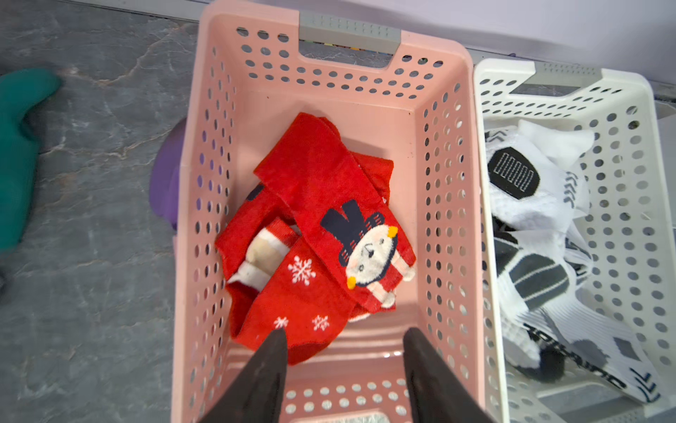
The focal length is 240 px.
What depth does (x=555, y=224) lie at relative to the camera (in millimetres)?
235

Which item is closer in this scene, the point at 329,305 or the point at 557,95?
the point at 329,305

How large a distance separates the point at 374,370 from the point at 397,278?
0.296 feet

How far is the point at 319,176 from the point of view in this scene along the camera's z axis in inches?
8.21

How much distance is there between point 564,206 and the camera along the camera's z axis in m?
0.237

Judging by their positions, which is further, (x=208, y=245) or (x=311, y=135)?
(x=311, y=135)

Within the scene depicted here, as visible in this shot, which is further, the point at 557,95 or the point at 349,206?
the point at 557,95

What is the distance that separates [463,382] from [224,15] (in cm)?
31.2

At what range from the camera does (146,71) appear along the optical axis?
0.743 ft

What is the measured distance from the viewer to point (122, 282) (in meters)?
0.210

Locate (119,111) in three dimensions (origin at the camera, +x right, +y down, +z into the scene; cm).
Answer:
(-20.5, -8.4, 21.9)

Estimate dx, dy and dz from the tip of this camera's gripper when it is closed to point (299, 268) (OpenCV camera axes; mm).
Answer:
(-35, -3, 107)

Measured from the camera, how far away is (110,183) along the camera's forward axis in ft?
0.700

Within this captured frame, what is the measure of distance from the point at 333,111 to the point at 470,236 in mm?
177

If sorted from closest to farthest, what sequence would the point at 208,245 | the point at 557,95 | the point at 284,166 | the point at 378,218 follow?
the point at 208,245
the point at 284,166
the point at 378,218
the point at 557,95

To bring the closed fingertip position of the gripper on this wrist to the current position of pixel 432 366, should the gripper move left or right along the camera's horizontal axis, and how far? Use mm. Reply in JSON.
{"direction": "right", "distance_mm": 28}

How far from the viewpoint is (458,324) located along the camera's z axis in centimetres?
19.8

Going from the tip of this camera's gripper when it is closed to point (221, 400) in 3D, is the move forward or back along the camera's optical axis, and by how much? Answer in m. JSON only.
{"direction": "back", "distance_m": 0.034}

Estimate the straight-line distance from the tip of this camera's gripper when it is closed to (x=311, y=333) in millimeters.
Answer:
128

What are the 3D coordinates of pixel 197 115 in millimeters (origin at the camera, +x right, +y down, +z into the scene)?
(-94, -57, 155)

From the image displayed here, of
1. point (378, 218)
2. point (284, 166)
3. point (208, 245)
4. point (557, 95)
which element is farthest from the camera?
point (557, 95)

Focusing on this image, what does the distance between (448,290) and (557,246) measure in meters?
0.100

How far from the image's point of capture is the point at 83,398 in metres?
0.198

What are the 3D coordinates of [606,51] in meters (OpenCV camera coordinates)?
(0.364, -0.201, 0.323)

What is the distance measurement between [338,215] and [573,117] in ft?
1.051

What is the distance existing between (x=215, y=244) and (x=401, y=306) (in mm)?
193

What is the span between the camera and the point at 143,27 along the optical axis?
9.01 inches
